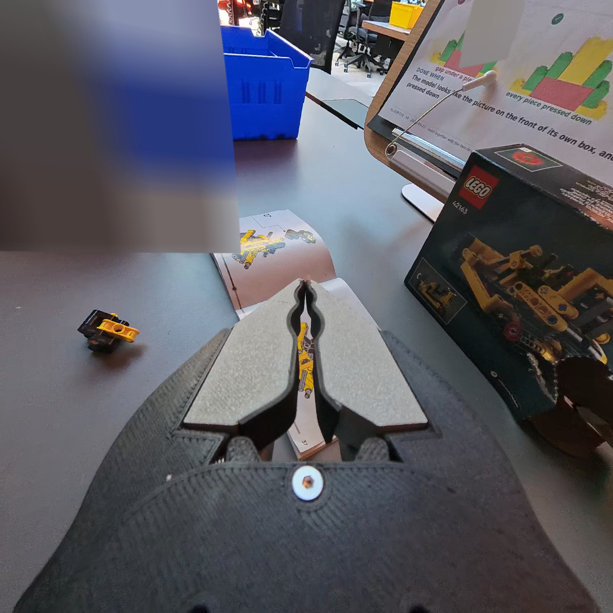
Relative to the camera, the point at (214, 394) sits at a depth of 0.072m.
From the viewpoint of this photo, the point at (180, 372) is 0.078m away.
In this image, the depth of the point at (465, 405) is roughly 0.069m.
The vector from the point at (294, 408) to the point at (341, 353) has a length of 0.023m.
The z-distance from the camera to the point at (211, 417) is 0.066m.
